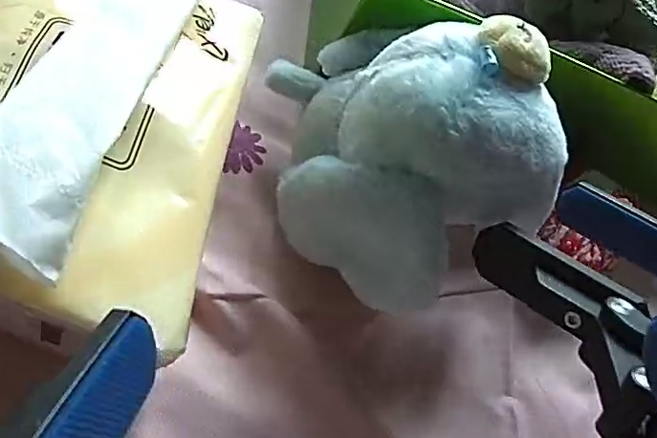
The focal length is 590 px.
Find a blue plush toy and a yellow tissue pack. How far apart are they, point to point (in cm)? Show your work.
Blue plush toy: at (433, 128), depth ≈ 15.4 cm
Yellow tissue pack: at (142, 231), depth ≈ 13.0 cm
Gap across the image ≈ 7.5 cm
Depth gap = 15.4 - 13.0 = 2.4 cm
Total distance = √(gap across the image² + depth gap²) = √(7.5² + 2.4²) = 7.9 cm
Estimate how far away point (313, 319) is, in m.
0.194
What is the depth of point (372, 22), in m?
0.213
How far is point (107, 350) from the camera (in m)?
0.090
